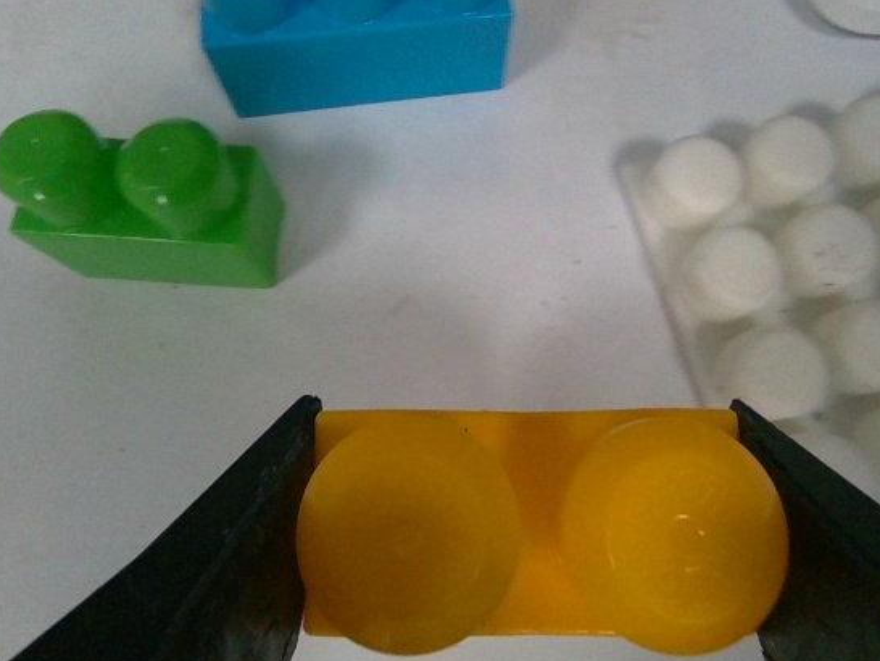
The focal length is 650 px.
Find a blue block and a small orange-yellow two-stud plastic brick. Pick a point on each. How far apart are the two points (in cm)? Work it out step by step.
Blue block: at (410, 21), depth ~ 19.1 cm
Small orange-yellow two-stud plastic brick: at (452, 524), depth ~ 7.1 cm
Difference in the image plane ~ 10.9 cm
Depth difference = 19.1 - 7.1 = 12.0 cm
Distance = sqrt(difference in the image plane**2 + depth difference**2) = sqrt(10.9**2 + 12.0**2) = 16.2 cm
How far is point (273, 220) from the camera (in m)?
0.20
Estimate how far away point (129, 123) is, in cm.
22.2
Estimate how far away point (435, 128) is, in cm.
22.7
